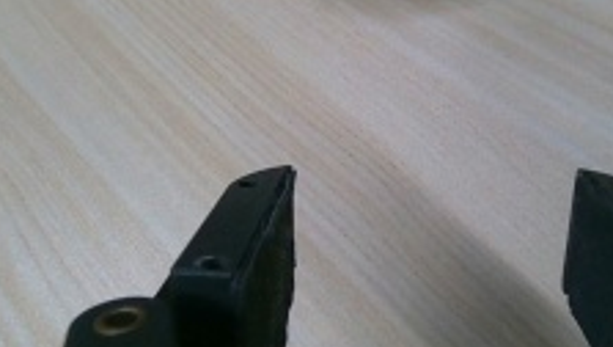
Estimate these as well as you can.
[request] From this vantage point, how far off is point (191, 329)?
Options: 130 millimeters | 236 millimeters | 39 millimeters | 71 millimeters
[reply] 71 millimeters
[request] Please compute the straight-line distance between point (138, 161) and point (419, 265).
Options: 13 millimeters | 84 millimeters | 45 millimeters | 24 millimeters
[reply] 84 millimeters
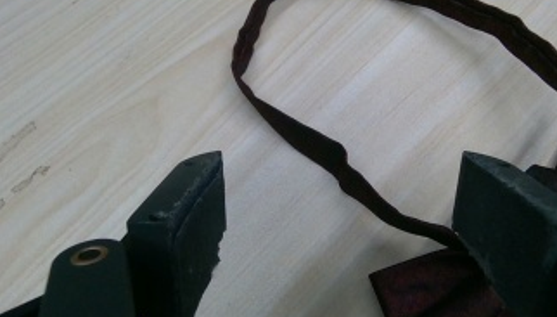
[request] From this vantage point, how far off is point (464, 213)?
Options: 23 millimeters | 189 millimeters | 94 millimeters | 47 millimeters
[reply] 94 millimeters
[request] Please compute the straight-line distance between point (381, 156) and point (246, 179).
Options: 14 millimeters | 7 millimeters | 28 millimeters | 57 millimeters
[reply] 57 millimeters
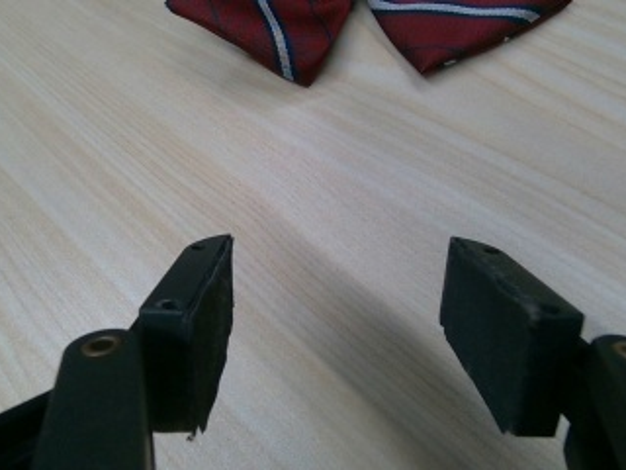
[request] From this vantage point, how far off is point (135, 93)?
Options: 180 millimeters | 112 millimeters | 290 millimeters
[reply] 180 millimeters
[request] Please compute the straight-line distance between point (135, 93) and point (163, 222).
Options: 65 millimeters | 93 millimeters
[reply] 65 millimeters
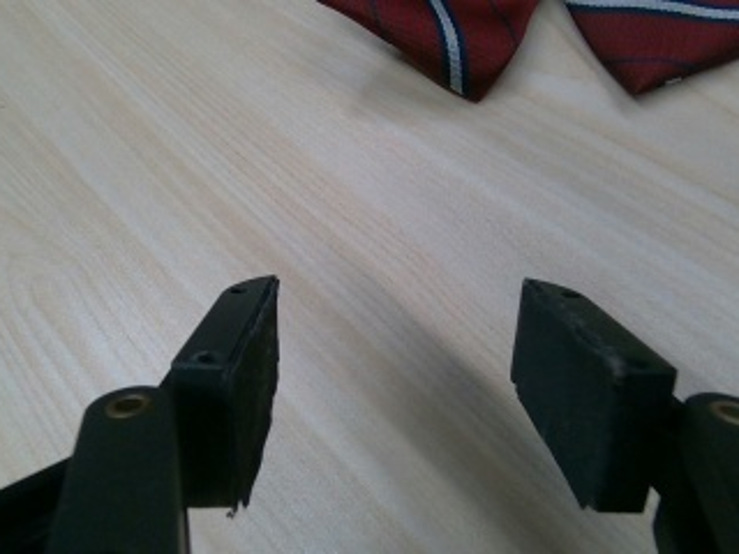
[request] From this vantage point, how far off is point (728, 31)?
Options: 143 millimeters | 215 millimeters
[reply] 143 millimeters
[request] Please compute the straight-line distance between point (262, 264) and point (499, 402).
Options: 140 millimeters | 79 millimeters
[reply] 79 millimeters
